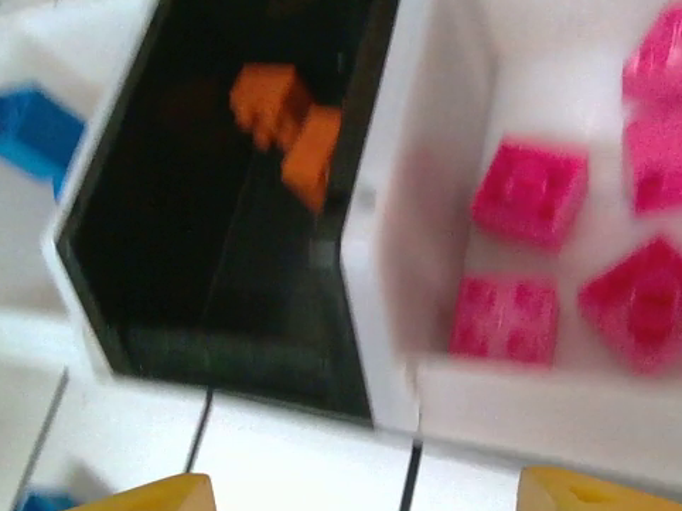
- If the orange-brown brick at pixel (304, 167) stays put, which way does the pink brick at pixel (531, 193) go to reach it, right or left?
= left
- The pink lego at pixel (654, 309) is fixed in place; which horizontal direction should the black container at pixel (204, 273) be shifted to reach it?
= right
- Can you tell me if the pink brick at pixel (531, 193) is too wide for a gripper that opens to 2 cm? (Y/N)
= Y
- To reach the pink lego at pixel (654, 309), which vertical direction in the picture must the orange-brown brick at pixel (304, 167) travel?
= down
